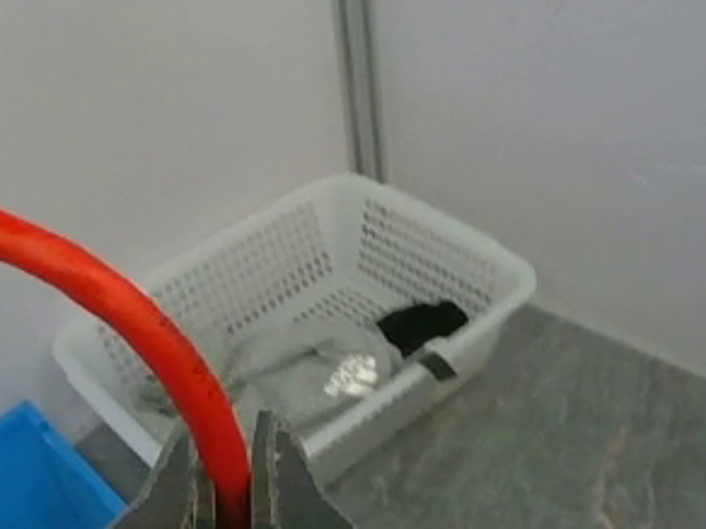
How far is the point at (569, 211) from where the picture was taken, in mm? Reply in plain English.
In this image, the depth of the point at (569, 211) is roughly 894 mm.
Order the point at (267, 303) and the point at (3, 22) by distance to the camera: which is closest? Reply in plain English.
Looking at the point at (267, 303) and the point at (3, 22), the camera sits closer to the point at (3, 22).
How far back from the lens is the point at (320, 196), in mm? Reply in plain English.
Relative to the camera, the point at (320, 196) sits at a depth of 933 mm.
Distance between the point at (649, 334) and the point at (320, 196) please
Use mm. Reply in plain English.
The distance of the point at (649, 334) from the point at (320, 196) is about 328 mm.
